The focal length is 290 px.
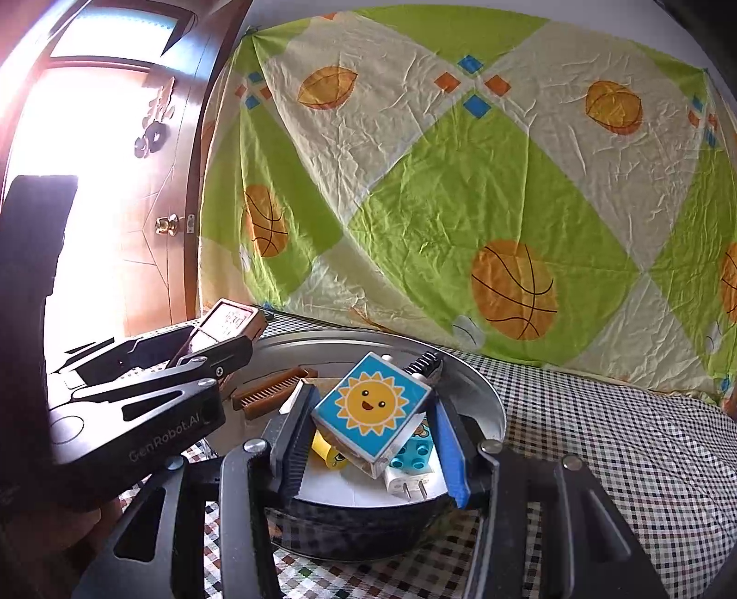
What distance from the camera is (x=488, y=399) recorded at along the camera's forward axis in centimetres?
24.0

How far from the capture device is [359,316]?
22.16 inches

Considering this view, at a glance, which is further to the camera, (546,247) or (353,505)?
(546,247)

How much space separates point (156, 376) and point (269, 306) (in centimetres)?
55.7

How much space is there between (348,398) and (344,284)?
0.461 metres

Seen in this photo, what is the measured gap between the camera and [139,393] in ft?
0.266

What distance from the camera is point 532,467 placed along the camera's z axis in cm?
6.4

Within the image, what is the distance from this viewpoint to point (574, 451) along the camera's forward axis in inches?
8.71

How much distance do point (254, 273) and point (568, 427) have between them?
0.670m

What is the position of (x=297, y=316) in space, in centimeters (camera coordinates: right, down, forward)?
(-15.7, 3.7, 61.8)

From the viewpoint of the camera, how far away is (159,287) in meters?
0.779

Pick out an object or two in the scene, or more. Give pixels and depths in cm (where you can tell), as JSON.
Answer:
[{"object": "white charger plug", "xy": [409, 484], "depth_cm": 17.9}, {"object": "brown comb", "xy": [271, 392], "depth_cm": 24.4}, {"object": "tin", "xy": [484, 392], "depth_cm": 24.9}, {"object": "yellow brick", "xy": [329, 454]}, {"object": "light blue brick", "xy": [414, 454], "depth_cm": 18.1}, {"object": "case", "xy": [229, 320], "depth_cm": 17.3}]

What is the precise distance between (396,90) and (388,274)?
359mm

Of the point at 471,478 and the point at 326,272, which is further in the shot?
the point at 326,272

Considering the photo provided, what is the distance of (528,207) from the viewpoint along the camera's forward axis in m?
0.381

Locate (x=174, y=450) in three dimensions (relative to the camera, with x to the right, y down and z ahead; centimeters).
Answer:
(-6.6, 5.0, 6.9)

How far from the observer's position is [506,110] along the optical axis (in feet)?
1.180

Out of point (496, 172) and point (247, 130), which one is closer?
point (496, 172)
